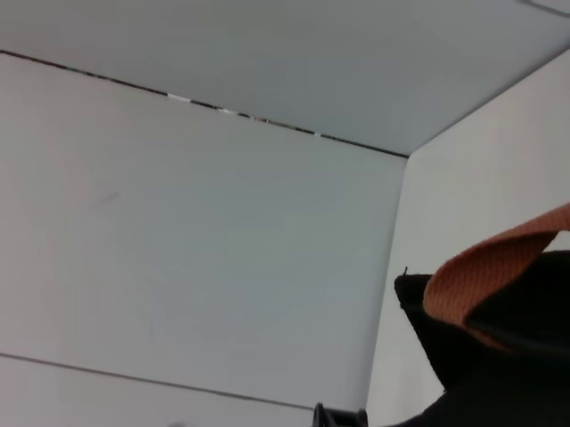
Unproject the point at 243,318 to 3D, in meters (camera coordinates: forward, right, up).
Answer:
(0.798, -0.070, -0.154)

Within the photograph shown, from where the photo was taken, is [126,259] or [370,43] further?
[126,259]

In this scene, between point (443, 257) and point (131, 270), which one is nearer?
point (443, 257)

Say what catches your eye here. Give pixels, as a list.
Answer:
- strap (498,268)
- bag (471,365)

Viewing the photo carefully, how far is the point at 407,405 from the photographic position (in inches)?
25.80

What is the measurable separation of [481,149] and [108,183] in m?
0.508

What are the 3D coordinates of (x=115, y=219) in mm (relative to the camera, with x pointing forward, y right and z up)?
(779, -253, -7)

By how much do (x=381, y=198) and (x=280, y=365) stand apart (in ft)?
0.986

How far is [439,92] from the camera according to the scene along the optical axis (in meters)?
0.637

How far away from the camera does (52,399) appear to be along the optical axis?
737mm

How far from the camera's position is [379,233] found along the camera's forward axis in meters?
0.850

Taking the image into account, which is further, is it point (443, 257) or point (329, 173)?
point (329, 173)

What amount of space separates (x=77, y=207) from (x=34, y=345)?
196mm

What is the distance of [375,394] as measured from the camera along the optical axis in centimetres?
76.2

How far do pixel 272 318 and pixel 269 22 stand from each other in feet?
1.418

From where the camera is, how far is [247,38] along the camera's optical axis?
23.63 inches

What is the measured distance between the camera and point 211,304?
0.792 meters

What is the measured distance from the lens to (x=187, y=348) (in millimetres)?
778
